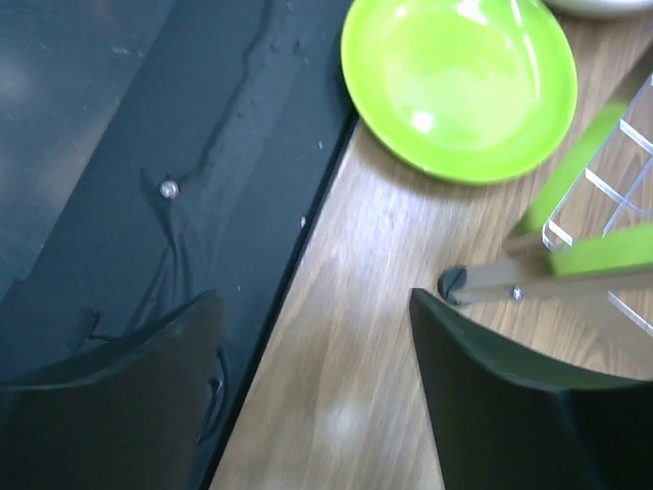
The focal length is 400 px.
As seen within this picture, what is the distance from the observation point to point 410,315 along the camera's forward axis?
0.142 m

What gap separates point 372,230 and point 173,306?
116mm

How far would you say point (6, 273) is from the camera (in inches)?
7.88

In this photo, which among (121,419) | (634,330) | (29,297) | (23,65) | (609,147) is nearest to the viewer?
(121,419)

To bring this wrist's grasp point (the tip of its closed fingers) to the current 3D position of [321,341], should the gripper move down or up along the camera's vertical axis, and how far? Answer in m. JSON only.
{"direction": "down", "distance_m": 0.031}

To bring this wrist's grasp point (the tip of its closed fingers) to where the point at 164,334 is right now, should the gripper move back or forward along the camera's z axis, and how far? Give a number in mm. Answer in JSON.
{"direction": "back", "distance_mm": 49}

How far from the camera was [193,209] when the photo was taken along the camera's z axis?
218 mm

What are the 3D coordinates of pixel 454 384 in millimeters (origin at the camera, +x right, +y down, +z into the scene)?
(29, 32, 92)

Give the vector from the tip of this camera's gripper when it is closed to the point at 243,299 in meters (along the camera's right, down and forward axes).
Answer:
(-0.040, 0.009, 0.066)

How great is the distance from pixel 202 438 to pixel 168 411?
11.9 cm

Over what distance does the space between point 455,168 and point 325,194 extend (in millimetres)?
76

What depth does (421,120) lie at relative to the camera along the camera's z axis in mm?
242

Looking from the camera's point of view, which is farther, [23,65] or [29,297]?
[23,65]

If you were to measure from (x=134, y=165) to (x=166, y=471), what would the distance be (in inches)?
6.70

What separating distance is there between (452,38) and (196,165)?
0.593 feet

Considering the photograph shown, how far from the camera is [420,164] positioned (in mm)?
225

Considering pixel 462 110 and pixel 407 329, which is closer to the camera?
pixel 407 329

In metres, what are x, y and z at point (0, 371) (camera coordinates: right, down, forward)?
(-0.159, 0.060, 0.192)

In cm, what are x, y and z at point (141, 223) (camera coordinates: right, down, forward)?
(-10.0, -1.3, 21.3)

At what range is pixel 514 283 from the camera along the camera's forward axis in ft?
0.538

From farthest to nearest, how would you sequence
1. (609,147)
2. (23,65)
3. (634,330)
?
(609,147) > (23,65) > (634,330)

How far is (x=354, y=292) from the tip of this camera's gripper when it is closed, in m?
0.078

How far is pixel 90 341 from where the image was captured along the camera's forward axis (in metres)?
0.198

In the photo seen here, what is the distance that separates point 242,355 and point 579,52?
297 mm

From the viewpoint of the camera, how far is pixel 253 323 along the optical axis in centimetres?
21.5

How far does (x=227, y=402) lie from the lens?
0.205 metres

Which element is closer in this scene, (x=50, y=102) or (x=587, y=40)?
(x=50, y=102)
